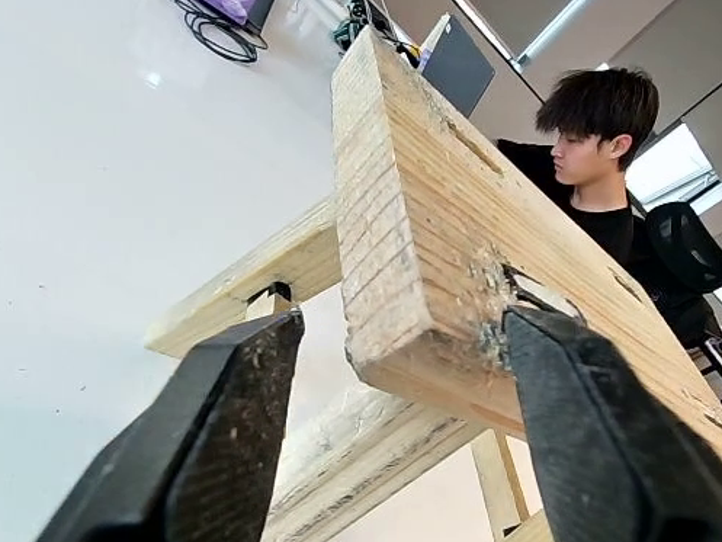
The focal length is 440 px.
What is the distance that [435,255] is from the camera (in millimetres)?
99

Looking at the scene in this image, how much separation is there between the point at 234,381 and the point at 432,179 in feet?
0.268

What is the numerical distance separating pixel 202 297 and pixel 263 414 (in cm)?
11.4

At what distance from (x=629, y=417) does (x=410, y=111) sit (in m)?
0.119

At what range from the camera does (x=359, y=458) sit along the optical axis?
0.126m

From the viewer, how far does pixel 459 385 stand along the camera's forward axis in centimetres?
9.5

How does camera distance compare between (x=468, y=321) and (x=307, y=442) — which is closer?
(x=468, y=321)

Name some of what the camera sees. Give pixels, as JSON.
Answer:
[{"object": "dark laptop", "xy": [461, 63]}]

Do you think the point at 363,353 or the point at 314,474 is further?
the point at 314,474

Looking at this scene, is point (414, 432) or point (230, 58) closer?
point (414, 432)

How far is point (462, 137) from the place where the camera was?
179 mm

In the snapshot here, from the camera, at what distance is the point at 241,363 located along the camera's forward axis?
0.238 feet

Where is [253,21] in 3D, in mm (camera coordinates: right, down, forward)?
(-170, -399, 739)

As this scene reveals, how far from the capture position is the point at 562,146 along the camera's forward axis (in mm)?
1011

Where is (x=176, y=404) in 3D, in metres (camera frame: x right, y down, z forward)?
(-0.027, 0.019, 0.065)

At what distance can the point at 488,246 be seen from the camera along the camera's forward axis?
4.94 inches

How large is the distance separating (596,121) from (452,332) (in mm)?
1071

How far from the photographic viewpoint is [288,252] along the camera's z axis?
15.5 centimetres
